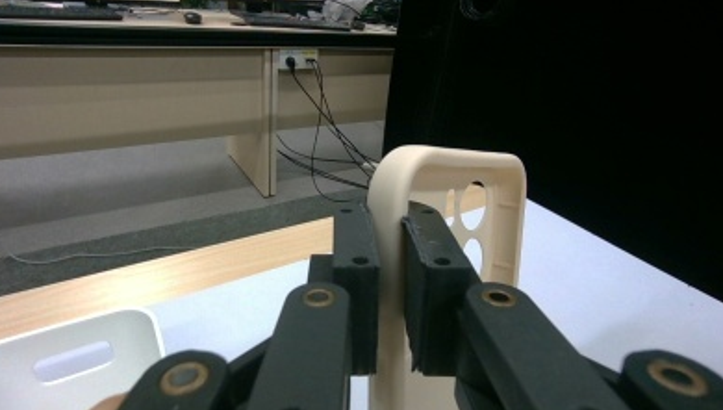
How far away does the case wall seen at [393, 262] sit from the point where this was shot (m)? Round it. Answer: roughly 0.10 meters
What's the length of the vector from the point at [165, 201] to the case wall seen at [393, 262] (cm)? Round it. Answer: roughly 191 centimeters
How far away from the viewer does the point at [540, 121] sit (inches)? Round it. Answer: roughly 48 inches
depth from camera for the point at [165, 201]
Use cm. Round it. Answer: roughly 179 centimeters
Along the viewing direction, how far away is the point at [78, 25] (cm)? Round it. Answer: roughly 101 centimeters
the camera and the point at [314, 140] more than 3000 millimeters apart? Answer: no
